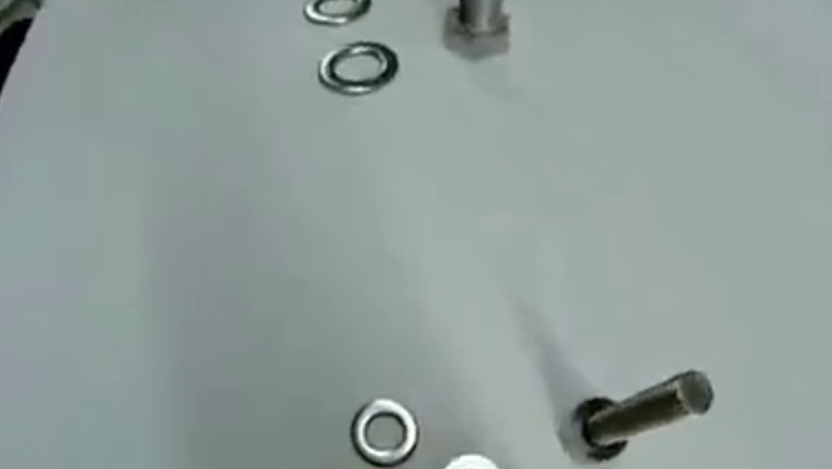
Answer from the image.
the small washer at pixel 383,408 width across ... 0.7 inches
